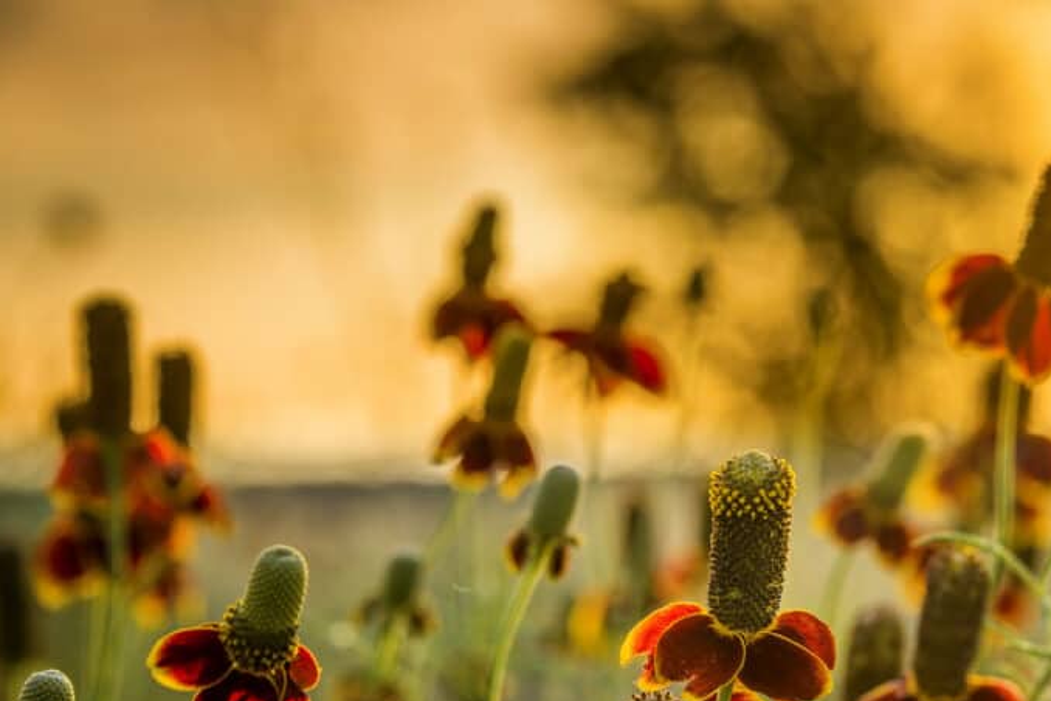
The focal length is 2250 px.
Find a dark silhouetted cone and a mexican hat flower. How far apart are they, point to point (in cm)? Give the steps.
Dark silhouetted cone: at (749, 538), depth ≈ 32.5 cm
Mexican hat flower: at (740, 613), depth ≈ 33.1 cm
Gap in the image plane ≈ 1.1 cm
Depth gap = 33.1 - 32.5 = 0.6 cm
Total distance = √(gap in the image plane² + depth gap²) = √(1.1² + 0.6²) = 1.3 cm
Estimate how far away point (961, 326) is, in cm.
45.7
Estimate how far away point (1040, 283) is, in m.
0.456
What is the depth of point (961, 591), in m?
0.396
